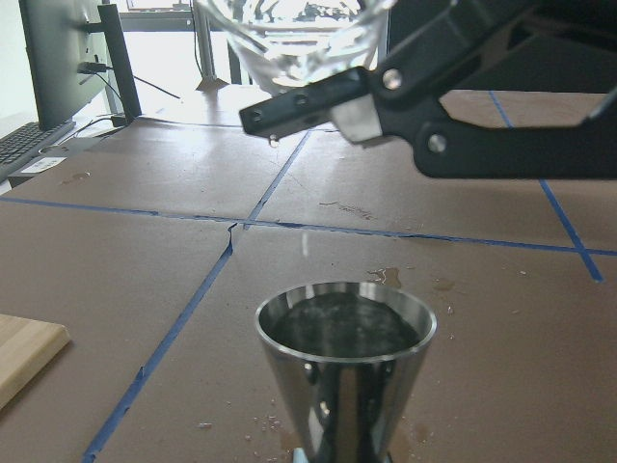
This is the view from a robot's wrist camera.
Input: Measure the spot at 336,318 to the spot at 114,348, straight line. I need it in centimeters. A rough figure will do.
Output: 31 cm
Input: The spot at 226,85 from the spot at 124,392, distance (centimeters)? A rough figure will do.
Output: 110 cm
Input: Find out if the spot at 336,318 is farther than 8 cm from the camera
Output: Yes
Input: Answer this for the image: the spot at 114,144 closer to the camera than the spot at 531,313?
Output: No
Input: depth of the spot at 226,85
I need it in centimeters. A rough figure will do.
Output: 130 cm
